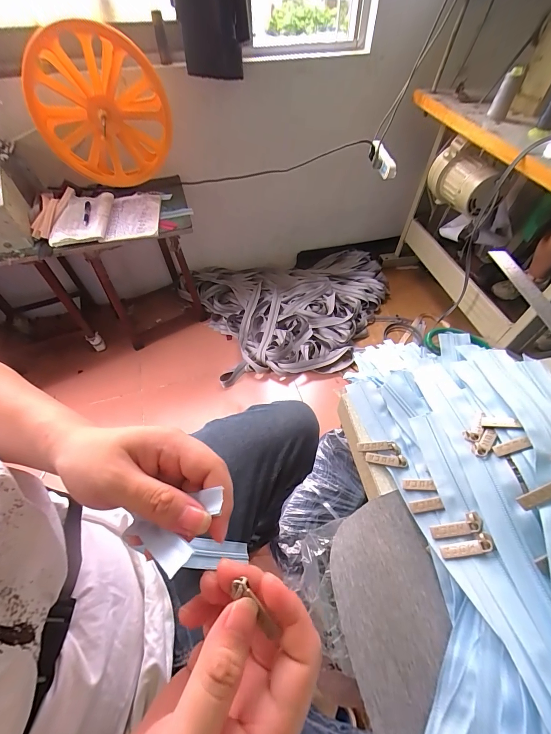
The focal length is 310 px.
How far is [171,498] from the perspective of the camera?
0.199 metres

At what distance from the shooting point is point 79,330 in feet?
3.987

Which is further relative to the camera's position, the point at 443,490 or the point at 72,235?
the point at 72,235

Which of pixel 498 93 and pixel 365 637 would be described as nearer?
pixel 365 637

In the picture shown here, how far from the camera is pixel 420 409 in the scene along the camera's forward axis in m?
0.319

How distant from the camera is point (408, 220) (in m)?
1.482

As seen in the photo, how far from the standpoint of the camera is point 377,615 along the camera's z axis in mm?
250

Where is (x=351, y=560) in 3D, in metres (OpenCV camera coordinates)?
(0.069, 0.176, 0.282)

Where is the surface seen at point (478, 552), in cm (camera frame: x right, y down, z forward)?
(15.3, 14.0, 23.4)

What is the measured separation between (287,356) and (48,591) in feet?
3.461

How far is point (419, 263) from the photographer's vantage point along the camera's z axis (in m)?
1.625

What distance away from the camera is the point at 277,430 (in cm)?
52.4

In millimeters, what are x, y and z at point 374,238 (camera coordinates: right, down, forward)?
(515, -671, 1627)

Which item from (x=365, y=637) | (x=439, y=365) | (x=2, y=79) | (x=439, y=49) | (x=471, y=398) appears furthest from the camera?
(x=439, y=49)

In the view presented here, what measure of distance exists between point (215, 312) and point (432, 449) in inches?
47.77

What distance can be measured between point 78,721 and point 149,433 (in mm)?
234

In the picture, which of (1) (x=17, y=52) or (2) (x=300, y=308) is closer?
(1) (x=17, y=52)

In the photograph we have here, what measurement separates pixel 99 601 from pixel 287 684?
21.8 centimetres

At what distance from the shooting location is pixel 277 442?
0.514 metres

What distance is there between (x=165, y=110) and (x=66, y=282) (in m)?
0.757

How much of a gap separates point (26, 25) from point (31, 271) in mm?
620

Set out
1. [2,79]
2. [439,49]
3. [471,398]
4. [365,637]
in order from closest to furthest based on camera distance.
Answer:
[365,637]
[471,398]
[2,79]
[439,49]

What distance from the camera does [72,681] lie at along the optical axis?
246 mm
